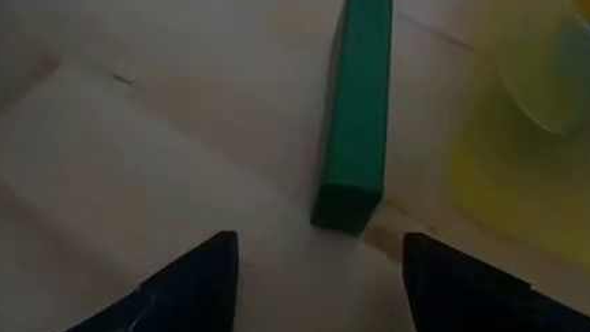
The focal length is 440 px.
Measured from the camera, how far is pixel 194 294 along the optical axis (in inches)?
2.82

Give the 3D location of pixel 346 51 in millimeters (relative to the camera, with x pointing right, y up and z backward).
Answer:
(14, 31, -122)

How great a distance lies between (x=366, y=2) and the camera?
133 mm

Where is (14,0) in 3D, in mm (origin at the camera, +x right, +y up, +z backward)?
(-99, 58, -152)

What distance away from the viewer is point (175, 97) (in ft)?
0.452

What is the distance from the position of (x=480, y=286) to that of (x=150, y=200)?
8.3cm

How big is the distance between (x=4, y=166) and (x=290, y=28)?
0.101m

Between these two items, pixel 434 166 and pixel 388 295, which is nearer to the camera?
pixel 388 295

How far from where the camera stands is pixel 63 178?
11.9 cm

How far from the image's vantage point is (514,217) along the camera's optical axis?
12.7cm

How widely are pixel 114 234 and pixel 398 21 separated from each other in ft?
0.412

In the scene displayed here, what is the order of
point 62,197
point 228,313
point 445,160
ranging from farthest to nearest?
point 445,160 > point 62,197 > point 228,313

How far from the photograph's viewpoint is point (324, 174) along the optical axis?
105mm

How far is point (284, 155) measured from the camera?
0.131 meters

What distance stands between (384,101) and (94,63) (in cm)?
9.3

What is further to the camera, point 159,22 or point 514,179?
point 159,22

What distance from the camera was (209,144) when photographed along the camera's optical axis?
13.0 centimetres

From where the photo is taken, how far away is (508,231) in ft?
0.414

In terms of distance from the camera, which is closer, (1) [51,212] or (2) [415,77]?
(1) [51,212]

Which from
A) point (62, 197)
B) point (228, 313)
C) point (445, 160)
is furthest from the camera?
point (445, 160)

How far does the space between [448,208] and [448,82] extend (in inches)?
1.96

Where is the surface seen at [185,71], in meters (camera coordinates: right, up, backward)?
(-0.036, 0.031, -0.144)
